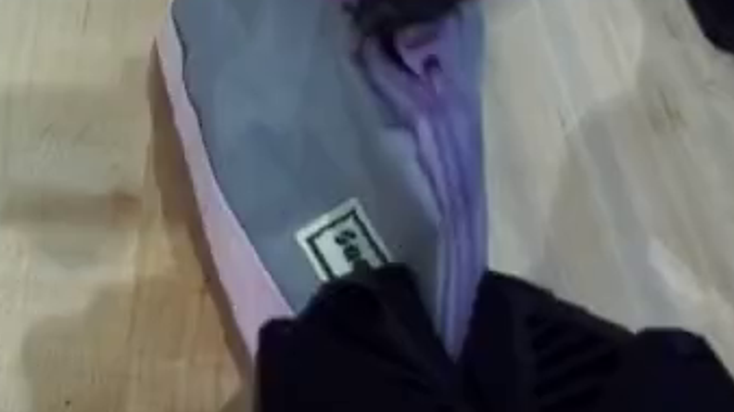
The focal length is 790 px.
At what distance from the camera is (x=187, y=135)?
24.2cm

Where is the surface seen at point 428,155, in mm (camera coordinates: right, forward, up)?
(14, 191, 12)

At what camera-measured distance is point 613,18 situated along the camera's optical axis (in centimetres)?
44.1

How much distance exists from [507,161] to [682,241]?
79 millimetres

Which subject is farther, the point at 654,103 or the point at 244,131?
the point at 654,103

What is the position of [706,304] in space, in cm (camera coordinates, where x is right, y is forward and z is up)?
(13.1, 33.4, -3.9)

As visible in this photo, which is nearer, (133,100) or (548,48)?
(133,100)

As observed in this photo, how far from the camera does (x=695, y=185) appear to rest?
37.8cm

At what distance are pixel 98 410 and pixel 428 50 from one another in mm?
135

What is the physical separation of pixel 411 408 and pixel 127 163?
169mm

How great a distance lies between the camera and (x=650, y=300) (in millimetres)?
324

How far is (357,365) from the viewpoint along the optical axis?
15.3cm

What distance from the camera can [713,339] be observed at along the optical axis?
1.061ft

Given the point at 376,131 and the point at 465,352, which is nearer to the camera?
the point at 465,352

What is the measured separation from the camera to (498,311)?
17.8 centimetres

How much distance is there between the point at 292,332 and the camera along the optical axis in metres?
0.16

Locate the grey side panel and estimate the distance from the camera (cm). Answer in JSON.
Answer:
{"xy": [300, 135], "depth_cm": 21.2}
